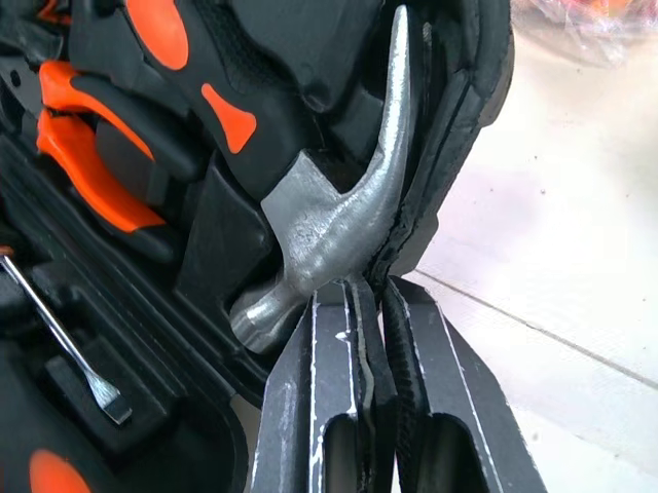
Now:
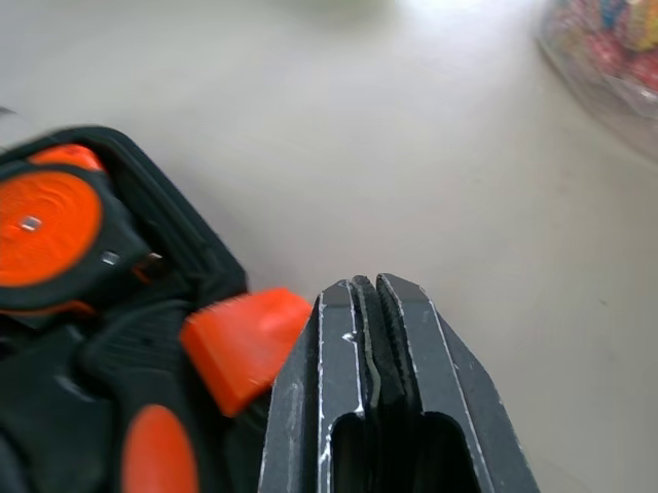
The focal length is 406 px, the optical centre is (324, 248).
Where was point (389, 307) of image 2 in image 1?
on the gripper
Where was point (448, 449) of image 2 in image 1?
on the gripper
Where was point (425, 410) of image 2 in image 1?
on the gripper
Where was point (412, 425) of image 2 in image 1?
on the gripper
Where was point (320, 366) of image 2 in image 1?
on the gripper
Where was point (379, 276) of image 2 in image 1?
on the gripper
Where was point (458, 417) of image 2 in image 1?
on the gripper
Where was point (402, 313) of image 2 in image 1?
on the gripper
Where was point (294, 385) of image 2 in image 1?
on the gripper
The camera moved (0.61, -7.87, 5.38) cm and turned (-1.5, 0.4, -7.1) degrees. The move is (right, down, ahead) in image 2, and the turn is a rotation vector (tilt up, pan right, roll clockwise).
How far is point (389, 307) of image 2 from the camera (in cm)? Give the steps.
Match in image 1: it moves with the camera, so can't triangulate
Depth ~ 7.5 cm
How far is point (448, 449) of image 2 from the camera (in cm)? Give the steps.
Match in image 1: it moves with the camera, so can't triangulate
Depth ~ 5.7 cm
